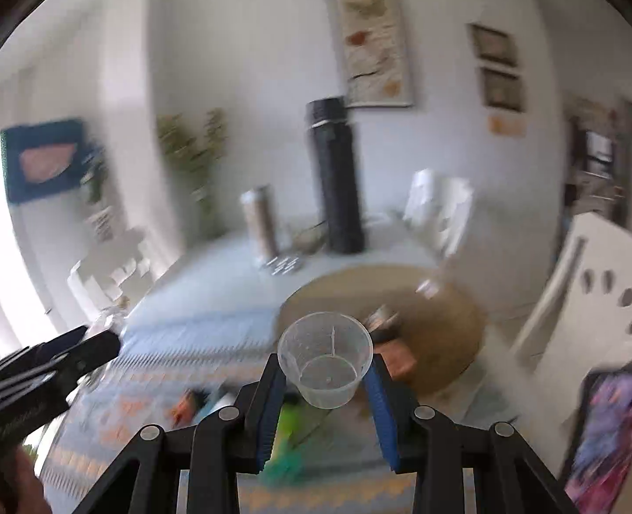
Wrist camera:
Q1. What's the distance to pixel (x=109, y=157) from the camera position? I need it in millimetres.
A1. I'd say 773 mm.

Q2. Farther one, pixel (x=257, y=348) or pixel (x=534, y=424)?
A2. Pixel (x=257, y=348) is further away.

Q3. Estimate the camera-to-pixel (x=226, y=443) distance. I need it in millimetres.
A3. Estimated at 61 mm.

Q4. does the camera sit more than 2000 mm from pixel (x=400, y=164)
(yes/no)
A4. no

